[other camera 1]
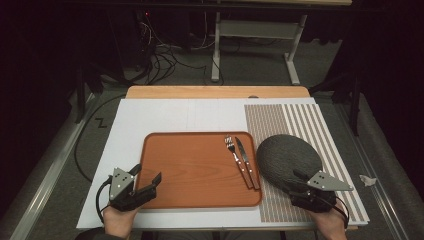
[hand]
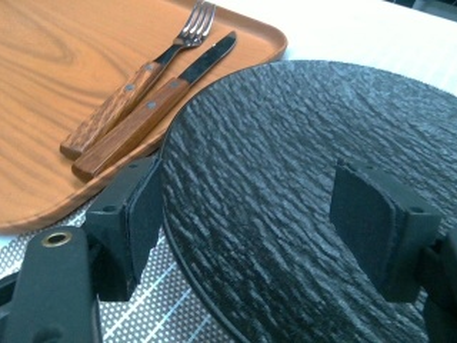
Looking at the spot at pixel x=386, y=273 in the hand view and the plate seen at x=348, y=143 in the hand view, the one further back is the plate seen at x=348, y=143 in the hand view.
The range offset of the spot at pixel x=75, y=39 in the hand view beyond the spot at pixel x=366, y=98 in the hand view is 48 mm.
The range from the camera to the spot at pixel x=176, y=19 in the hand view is 298 mm.
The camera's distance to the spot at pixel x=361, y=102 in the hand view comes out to 207 mm.
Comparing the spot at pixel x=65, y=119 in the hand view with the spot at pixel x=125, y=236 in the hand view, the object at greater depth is the spot at pixel x=65, y=119 in the hand view.
